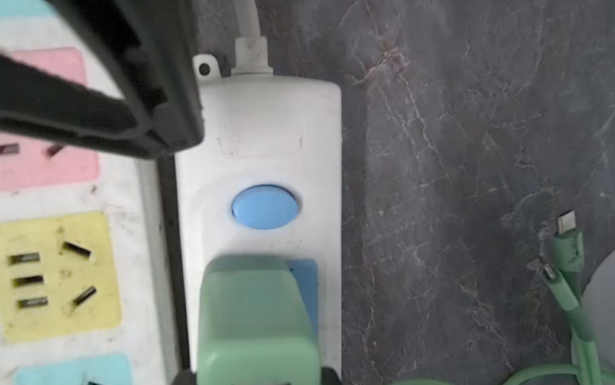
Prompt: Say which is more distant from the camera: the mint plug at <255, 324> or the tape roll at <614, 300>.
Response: The tape roll.

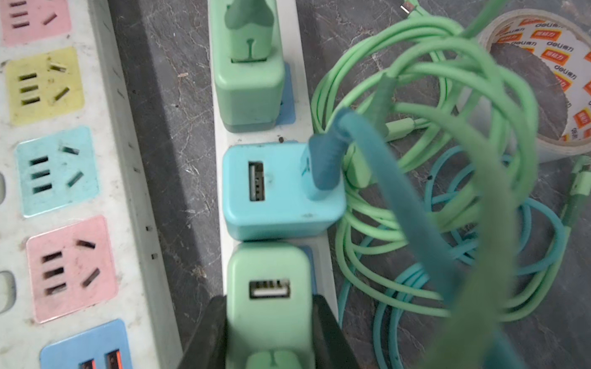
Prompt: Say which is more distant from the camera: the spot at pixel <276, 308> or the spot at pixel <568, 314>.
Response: The spot at pixel <568, 314>.

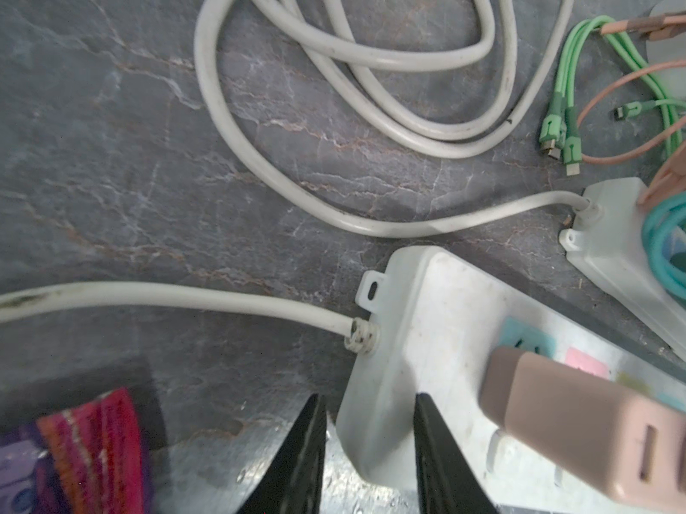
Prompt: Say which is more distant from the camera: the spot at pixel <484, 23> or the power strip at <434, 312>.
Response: The spot at pixel <484, 23>.

